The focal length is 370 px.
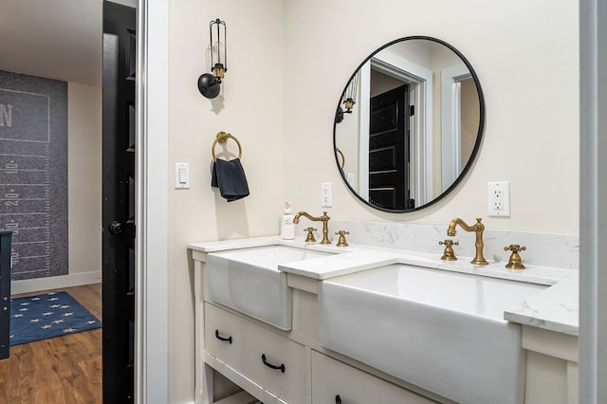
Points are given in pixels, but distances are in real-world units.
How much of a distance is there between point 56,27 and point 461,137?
3353 mm

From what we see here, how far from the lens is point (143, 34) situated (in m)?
1.63

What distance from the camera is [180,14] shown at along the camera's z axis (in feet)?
5.62

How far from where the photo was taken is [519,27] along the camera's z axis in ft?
4.03

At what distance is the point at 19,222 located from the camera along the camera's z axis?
4.17 metres

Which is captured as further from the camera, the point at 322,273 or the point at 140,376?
the point at 140,376

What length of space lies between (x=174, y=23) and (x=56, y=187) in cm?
364

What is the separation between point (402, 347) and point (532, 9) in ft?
3.75

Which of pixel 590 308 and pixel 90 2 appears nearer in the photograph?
pixel 590 308

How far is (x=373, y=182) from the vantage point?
1677mm

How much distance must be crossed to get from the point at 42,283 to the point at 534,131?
5.07m

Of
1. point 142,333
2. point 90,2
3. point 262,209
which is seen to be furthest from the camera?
point 90,2

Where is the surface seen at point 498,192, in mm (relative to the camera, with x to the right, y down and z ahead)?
(674, -34, 1280)

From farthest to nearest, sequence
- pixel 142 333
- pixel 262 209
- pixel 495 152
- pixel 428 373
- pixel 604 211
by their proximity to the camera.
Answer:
pixel 262 209 > pixel 142 333 > pixel 495 152 > pixel 428 373 > pixel 604 211

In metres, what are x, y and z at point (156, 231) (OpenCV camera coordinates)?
(-0.65, 0.13, 1.64)

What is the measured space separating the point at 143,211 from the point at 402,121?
3.88ft

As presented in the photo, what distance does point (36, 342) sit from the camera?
2771 millimetres

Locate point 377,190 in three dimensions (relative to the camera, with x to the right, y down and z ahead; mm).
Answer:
(333, -53, 1654)

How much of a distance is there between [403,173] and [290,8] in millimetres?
1234

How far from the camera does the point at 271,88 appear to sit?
6.89 ft

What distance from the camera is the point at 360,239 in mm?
1709

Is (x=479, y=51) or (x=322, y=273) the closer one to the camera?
(x=322, y=273)

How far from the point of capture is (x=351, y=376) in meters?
1.03
